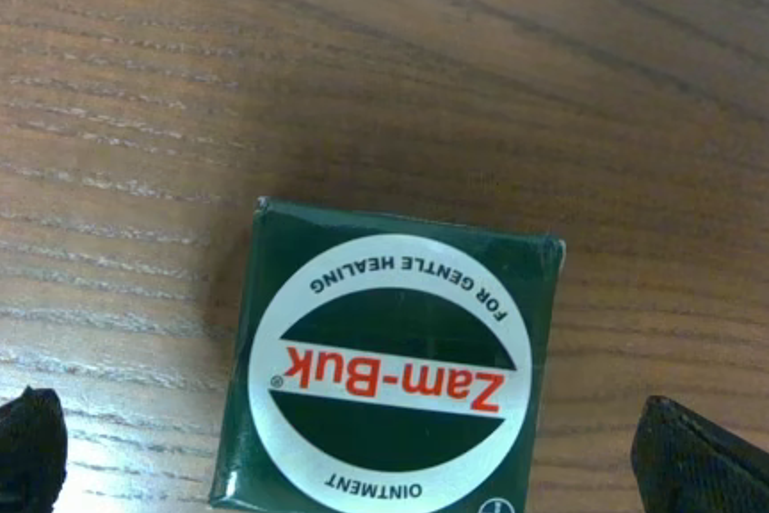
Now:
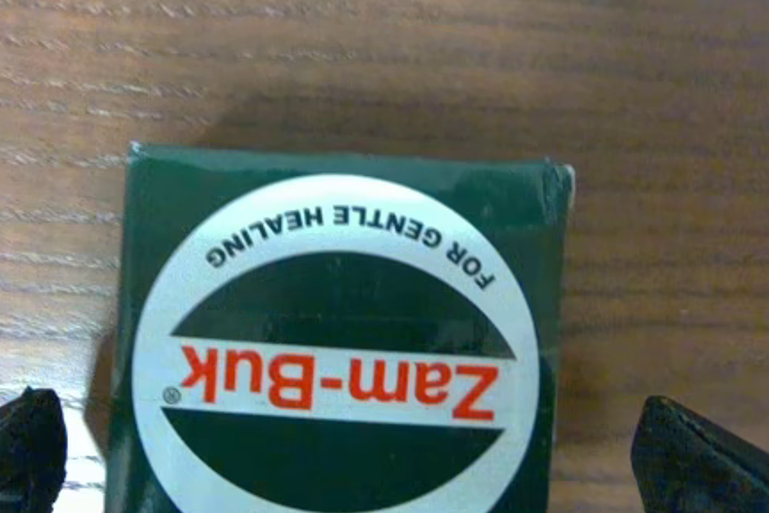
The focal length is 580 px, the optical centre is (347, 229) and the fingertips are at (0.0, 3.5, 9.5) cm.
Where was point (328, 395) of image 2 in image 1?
[387, 388]
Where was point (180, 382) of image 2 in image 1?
[284, 372]
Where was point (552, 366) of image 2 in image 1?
[540, 376]
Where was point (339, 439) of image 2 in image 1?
[392, 419]
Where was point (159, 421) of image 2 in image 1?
[266, 399]
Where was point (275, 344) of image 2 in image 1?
[353, 350]
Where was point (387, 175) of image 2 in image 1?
[440, 238]
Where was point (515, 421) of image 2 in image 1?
[512, 413]
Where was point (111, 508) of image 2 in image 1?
[221, 460]
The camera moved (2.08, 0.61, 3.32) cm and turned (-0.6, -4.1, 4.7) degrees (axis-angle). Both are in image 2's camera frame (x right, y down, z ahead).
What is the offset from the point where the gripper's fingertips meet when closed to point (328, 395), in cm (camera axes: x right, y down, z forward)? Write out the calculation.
In image 1: (387, 388)
Lens distortion: small
Corrected for the turn = (387, 388) rotated by (0.6, 4.1, -4.7) degrees = (442, 377)
Disparity in x = 442 - 328 = 114 px
Pixels from centre = 442 - 347 = 95 px
Depth = (focal length * move right - pixels from centre * move ahead) / disparity = (580 * 2.08 - 95 * 3.32) / 114 = (1206.4 - 315.4) / 114 = 891 / 114 = 7.8 cm
Right of the camera = (x - centre x) * depth / focal length = (328 - 347) * 7.8 / 580 = -0.3 cm
Down from the camera = (y - centre y) * depth / focal length = (395 - 229) * 7.8 / 580 = 2.2 cm
From the fingertips = (right, down, depth) - fingertips = (-0.3, 2.2, 7.8) - (0.0, 3.5, 9.5) = (-0.3, -1.3, -1.7) cm
Between the fingers? maybe
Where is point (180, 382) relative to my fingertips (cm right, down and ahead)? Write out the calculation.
In image 1: (284, 372)
Lens distortion: small
Corrected for the turn = (284, 372) rotated by (0.6, 4.1, -4.7) degrees = (337, 368)
Disparity in x = 337 - 180 = 157 px
Pixels from centre = 337 - 347 = -10 px
Depth = (focal length * move right - pixels from centre * move ahead) / disparity = (580 * 2.08 - (-10) * 3.32) / 157 = (1206.4 - (-33.2)) / 157 = 1239.6 / 157 = 7.9 cm
Right of the camera = (x - centre x) * depth / focal length = (180 - 347) * 7.9 / 580 = -2.3 cm
Down from the camera = (y - centre y) * depth / focal length = (382 - 229) * 7.9 / 580 = 2.1 cm
From the fingertips = (right, down, depth) - fingertips = (-2.3, 2.1, 7.9) - (0.0, 3.5, 9.5) = (-2.3, -1.4, -1.6) cm
Between the fingers? no
